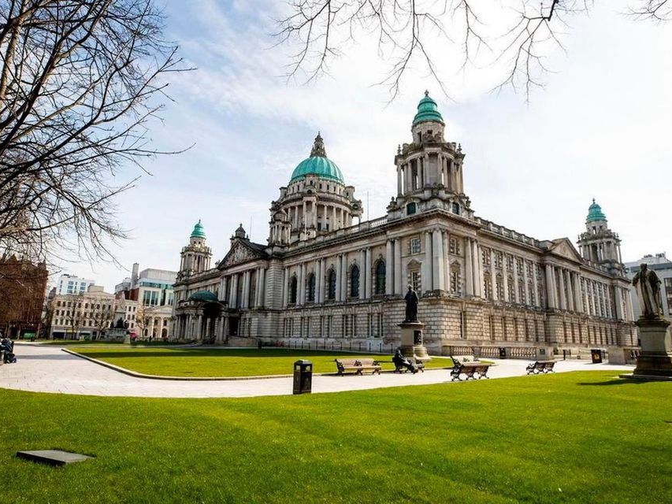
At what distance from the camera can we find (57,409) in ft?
31.5

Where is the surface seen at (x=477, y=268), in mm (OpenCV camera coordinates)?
(15022, 1786, 45482)

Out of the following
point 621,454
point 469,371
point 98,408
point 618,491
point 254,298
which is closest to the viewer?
point 618,491

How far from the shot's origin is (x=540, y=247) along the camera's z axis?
57.2 metres

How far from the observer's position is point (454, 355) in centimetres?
3652

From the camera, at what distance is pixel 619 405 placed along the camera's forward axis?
10734 mm

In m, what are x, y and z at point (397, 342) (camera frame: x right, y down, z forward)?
(6.21, 9.09, 43.34)

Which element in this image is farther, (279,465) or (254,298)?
(254,298)

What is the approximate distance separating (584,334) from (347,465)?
6573 cm

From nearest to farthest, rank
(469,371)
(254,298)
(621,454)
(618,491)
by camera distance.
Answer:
(618,491) → (621,454) → (469,371) → (254,298)

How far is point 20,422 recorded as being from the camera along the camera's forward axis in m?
8.30

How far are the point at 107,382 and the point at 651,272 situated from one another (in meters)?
23.6

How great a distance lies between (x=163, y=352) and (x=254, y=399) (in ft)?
104

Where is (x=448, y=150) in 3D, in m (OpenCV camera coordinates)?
(12.86, -11.63, 48.98)

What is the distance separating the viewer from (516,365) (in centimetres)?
2980

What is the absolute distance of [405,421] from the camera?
8600 mm

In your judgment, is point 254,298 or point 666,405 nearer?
point 666,405

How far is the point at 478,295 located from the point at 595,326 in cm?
3246

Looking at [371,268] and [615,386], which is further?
[371,268]

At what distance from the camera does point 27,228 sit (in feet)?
19.6

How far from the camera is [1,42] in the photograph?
498cm

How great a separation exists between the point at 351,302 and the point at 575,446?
4594cm

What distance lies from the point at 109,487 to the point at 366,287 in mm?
46603
